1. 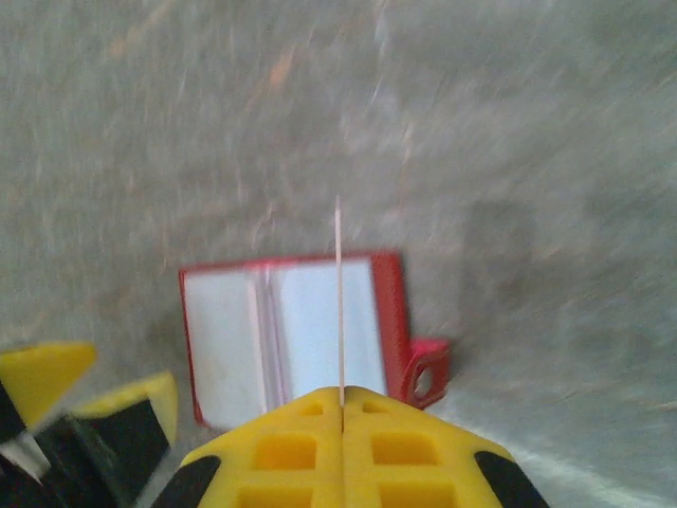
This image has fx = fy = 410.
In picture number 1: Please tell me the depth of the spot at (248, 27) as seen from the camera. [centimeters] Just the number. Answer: 23.0
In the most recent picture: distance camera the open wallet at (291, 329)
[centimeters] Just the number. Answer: 22.3
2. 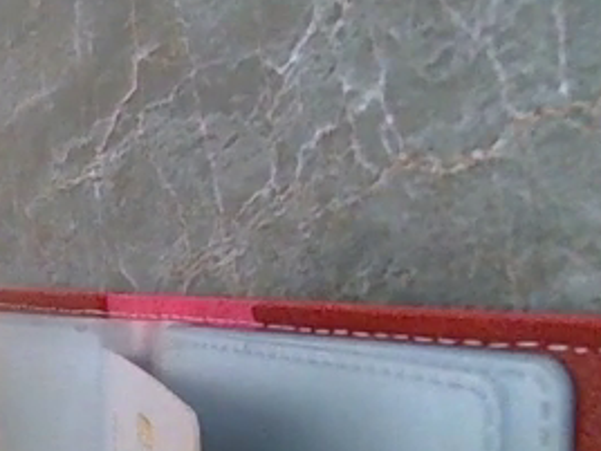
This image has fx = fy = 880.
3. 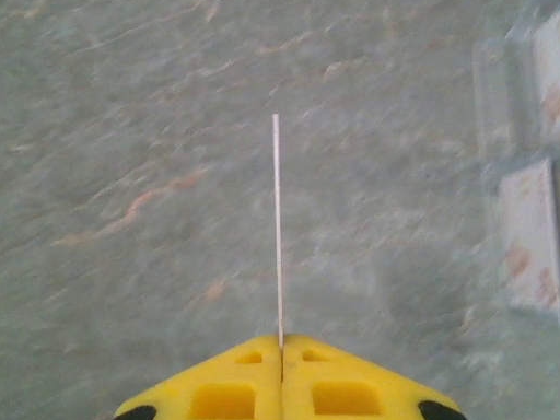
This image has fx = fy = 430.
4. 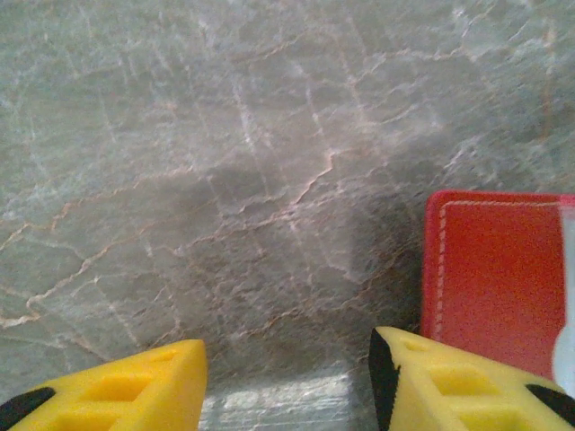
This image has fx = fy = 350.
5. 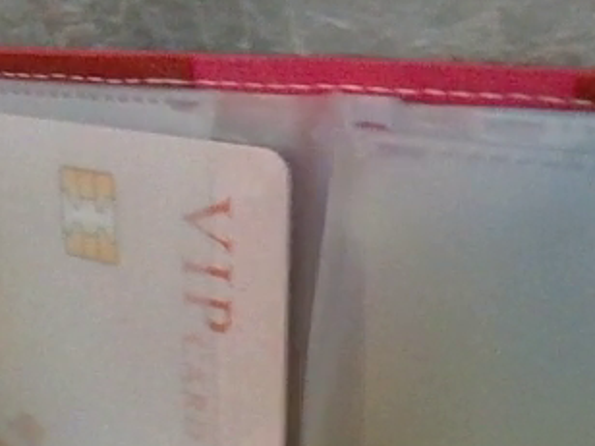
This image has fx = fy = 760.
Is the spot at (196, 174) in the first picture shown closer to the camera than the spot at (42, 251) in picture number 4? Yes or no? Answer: No.
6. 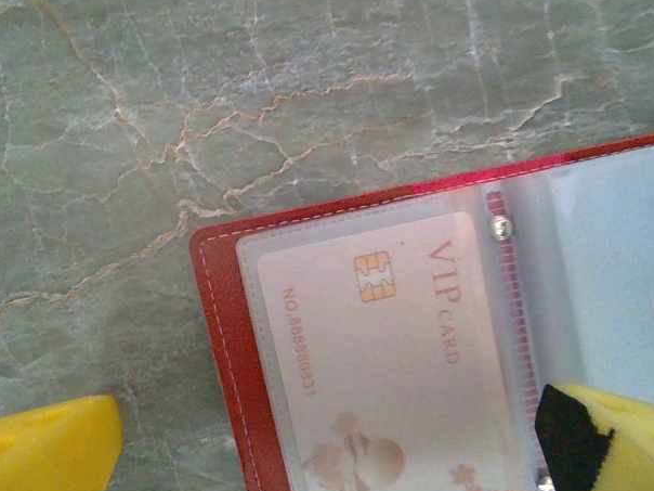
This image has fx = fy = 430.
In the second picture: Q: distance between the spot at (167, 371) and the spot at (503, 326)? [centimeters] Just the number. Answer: 5.8
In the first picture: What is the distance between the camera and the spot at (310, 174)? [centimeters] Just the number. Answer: 21.5
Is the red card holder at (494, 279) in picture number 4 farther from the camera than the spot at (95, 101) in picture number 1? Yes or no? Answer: No.
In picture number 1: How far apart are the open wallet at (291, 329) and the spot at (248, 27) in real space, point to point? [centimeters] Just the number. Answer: 16.9
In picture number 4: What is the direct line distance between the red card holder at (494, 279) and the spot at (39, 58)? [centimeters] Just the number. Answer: 14.2
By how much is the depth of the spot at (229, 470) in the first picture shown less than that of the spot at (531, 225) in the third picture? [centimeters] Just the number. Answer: 20.0
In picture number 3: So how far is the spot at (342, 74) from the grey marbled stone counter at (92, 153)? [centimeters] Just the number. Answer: 25.7
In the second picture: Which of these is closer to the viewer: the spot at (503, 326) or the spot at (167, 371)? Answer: spot at (503, 326)
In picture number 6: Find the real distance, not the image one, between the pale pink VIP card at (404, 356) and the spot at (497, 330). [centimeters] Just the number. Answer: 2.5
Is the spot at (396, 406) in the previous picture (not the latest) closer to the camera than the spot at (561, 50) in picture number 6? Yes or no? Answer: Yes.
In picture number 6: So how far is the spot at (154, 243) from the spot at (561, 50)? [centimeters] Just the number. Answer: 12.0
